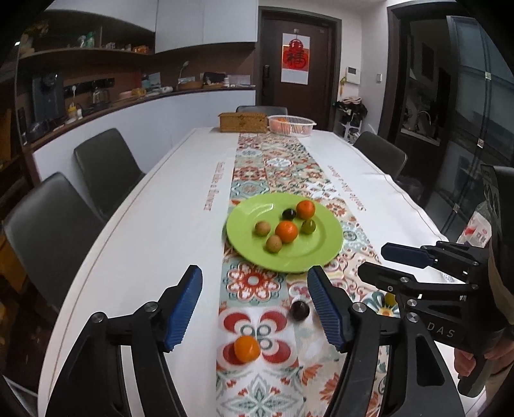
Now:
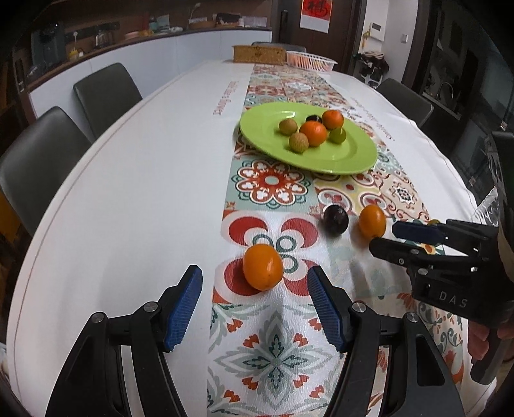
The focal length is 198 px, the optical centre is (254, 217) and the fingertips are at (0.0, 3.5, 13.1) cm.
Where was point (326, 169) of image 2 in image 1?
[295, 268]
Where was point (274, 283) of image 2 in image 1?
[255, 357]
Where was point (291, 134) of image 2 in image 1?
[267, 235]
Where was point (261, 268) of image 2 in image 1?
[245, 351]
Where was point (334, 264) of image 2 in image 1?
[299, 341]
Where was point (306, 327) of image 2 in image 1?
[279, 383]
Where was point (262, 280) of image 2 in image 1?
[247, 356]
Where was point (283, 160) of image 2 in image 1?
[261, 265]
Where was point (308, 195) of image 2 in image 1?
[281, 291]
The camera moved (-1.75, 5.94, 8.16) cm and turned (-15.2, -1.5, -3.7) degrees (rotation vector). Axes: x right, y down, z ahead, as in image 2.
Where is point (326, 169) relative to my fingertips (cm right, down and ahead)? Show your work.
Match in image 1: (295, 268)
Lens distortion: too large to triangulate
Estimated depth ~ 21.2 cm
Right of the camera ~ 8.3 cm
Down from the camera ~ -5.6 cm
Offset = (right, down, depth) - fingertips = (8.3, -5.6, 21.2) - (0.0, 3.5, 13.1) = (8.3, -9.1, 8.1) cm
Between the fingers? no
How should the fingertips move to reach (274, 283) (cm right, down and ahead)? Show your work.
Match in image 1: (255, 357)
Lens distortion: too large to triangulate
Estimated depth ~ 13.8 cm
Right of the camera = (x - centre x) * depth / focal length = (274 - 254) * 13.8 / 198 = 1.4 cm
Down from the camera = (y - centre y) * depth / focal length = (283 - 217) * 13.8 / 198 = 4.6 cm
Offset = (right, down, depth) - fingertips = (1.4, 4.6, 13.8) - (0.0, 3.5, 13.1) = (1.4, 1.1, 0.7) cm
Between the fingers? maybe
